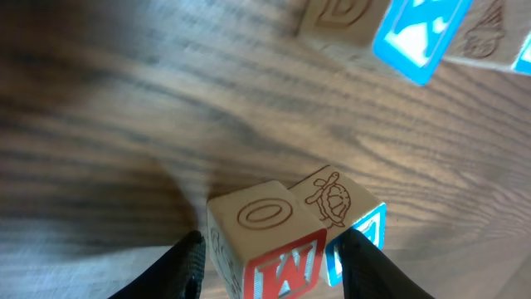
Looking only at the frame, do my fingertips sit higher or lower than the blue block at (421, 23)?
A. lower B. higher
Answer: A. lower
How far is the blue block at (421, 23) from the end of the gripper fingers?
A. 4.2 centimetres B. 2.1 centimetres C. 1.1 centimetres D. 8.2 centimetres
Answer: D. 8.2 centimetres
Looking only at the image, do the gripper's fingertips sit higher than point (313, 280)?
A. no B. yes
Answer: B. yes
